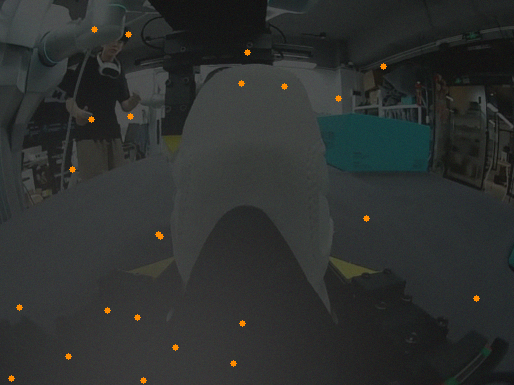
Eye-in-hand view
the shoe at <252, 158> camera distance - 7.2 centimeters
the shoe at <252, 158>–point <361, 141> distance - 44.9 centimeters
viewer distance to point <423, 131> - 43.4 centimeters
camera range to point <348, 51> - 411.9 centimeters
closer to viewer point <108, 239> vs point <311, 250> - point <311, 250>
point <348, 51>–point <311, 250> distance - 592.1 centimeters
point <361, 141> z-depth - 43.3 centimeters
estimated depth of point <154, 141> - 203.4 centimeters
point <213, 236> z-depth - 7.2 centimeters
